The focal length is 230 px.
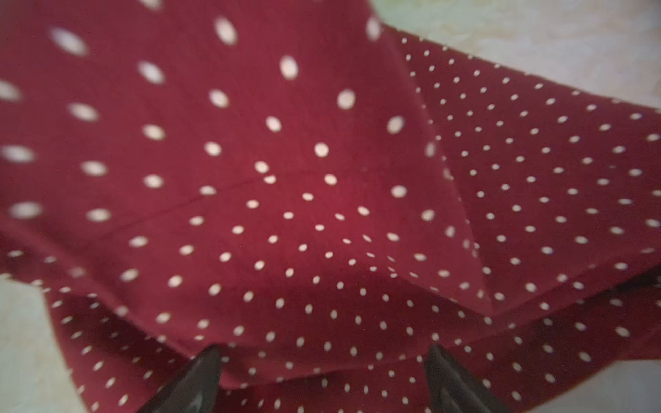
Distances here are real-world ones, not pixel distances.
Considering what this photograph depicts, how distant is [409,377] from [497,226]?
0.082 meters

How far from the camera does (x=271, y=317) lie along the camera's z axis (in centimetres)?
10.1

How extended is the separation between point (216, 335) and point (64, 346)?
8.8cm

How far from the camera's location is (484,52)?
0.162 metres

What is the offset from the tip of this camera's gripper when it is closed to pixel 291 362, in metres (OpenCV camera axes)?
(-0.016, 0.011, 0.007)

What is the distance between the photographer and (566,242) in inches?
4.32

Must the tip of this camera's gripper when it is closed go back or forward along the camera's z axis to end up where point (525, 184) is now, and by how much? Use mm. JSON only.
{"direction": "forward", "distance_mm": 27}

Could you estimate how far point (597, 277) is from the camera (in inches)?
4.34

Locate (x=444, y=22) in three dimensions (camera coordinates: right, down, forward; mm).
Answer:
(88, -132, 172)

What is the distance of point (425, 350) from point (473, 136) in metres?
0.114

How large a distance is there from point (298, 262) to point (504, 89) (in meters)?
0.154

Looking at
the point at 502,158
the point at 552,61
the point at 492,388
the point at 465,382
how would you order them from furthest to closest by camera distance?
the point at 552,61 → the point at 502,158 → the point at 492,388 → the point at 465,382

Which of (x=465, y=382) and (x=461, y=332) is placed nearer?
(x=465, y=382)

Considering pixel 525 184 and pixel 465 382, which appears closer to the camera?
pixel 465 382

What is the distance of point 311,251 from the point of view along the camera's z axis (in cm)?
10.5

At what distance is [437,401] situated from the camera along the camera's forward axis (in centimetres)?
8.3

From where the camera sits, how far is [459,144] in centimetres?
13.6

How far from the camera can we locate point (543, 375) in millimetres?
107

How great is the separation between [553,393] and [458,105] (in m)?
0.145

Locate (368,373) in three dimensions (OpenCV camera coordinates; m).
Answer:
(0.021, 0.073, 0.113)

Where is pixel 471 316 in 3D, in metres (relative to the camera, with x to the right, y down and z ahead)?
(0.070, 0.047, 0.112)

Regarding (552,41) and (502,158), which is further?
(552,41)

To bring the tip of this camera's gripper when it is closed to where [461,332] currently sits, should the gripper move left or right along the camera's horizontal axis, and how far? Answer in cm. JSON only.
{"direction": "right", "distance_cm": 6.5}

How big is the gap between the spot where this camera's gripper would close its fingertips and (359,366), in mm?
26

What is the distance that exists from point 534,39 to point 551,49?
0.040ft

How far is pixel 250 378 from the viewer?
0.102 meters

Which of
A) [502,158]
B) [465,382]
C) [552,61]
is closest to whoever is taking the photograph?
[465,382]
